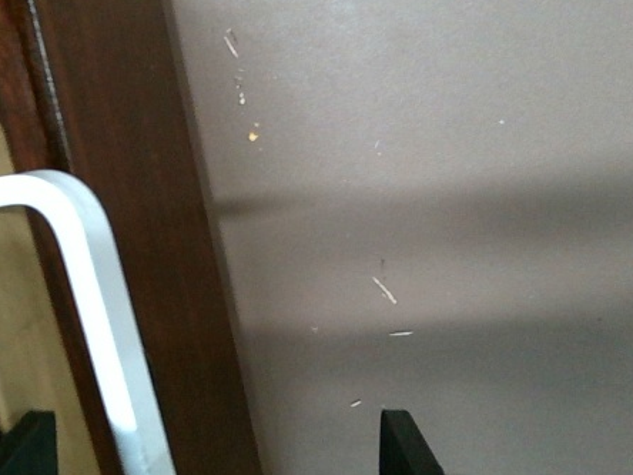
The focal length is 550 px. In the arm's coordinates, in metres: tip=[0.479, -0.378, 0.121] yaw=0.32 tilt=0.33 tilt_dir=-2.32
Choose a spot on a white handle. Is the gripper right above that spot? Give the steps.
White handle: at (100, 310)
Spot straight below the gripper: (305, 276)
Offset right in the image ~ -0.021 m
Offset up in the image ~ 0.044 m (measured parallel to the ground, though from here the point appears below the landing spot)
Image right, in the arm's axes = (cos(yaw), sin(yaw)) = (cos(0.32), sin(0.32)) = (0.949, 0.315)
Image up, in the arm's axes = (-sin(yaw), cos(yaw)) = (-0.315, 0.949)
Move = offset right * image right + offset up * image up = -0.021 * (0.949, 0.315) + 0.044 * (-0.315, 0.949) = (-0.034, 0.035) m
New position = tip + move = (0.479, -0.378) + (-0.034, 0.035) = (0.445, -0.343) m
Distance to move = sqrt((-0.034)**2 + 0.035**2) = 0.049 m
Lined up (within 0.02 m)? 0.049 >= 0.02, so no
